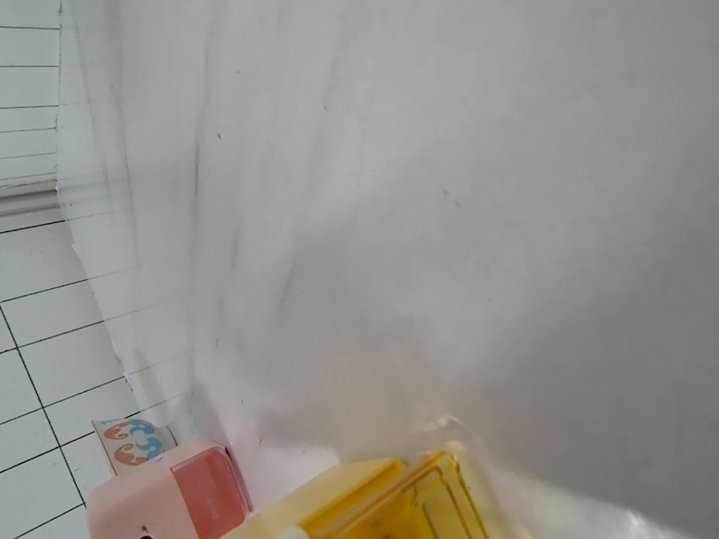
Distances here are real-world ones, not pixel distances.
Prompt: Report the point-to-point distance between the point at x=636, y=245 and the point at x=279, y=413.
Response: They're about 0.182 m apart.

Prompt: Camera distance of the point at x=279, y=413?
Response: The point at x=279, y=413 sits about 0.217 m away.

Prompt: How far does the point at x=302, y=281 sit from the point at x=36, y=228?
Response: Around 0.738 m.

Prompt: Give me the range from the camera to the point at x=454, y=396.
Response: Approximately 0.108 m.

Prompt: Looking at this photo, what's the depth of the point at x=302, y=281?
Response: Depth: 0.156 m.

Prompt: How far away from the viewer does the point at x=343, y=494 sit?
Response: Its depth is about 0.118 m.

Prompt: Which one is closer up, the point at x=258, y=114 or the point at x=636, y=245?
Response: Closer: the point at x=636, y=245

